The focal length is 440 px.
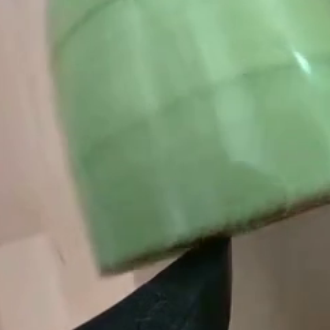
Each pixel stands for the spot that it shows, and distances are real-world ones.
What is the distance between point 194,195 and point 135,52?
32 mm

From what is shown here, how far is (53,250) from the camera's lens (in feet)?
1.050

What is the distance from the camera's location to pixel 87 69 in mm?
103

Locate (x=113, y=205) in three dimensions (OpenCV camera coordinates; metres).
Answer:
(-0.010, 0.008, 0.096)

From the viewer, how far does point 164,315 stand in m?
0.066

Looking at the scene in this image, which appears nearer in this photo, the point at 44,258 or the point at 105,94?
the point at 105,94

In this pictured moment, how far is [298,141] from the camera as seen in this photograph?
83mm

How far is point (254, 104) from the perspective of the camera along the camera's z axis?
0.277 ft

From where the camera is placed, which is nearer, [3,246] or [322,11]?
[322,11]

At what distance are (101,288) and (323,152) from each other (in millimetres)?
263

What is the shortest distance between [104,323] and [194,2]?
0.062 m

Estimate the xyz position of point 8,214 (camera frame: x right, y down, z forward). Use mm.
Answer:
(-99, 33, 320)

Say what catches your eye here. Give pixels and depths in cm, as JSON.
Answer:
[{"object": "green mug", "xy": [211, 100], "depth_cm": 8.6}]

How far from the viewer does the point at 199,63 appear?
0.288 feet

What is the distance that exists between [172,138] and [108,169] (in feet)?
0.057

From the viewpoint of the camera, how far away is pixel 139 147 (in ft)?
0.301

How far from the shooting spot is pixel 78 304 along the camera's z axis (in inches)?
12.59

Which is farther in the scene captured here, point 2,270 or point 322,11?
point 2,270
